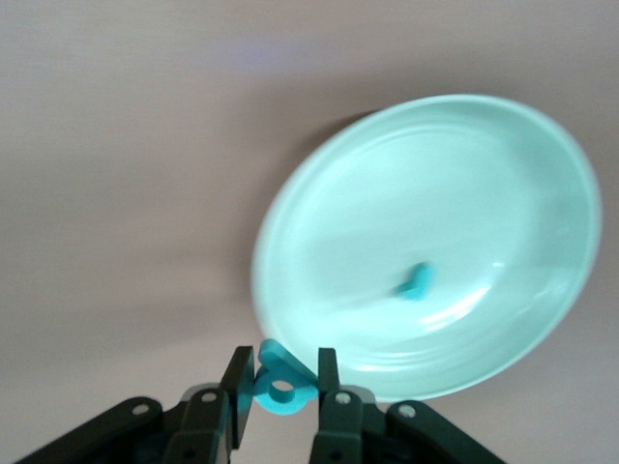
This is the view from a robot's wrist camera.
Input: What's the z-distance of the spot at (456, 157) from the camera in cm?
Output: Approximately 20.9 cm
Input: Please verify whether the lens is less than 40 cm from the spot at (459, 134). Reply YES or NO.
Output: YES
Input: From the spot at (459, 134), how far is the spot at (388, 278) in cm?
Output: Approximately 9.5 cm
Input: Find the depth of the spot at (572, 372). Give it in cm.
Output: Approximately 29.9 cm
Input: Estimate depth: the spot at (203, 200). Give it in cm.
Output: Approximately 20.8 cm
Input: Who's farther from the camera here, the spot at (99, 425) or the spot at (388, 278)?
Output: The spot at (388, 278)
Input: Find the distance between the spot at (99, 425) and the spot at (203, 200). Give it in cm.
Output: Approximately 12.7 cm
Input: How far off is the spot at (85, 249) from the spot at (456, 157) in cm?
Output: Approximately 21.7 cm
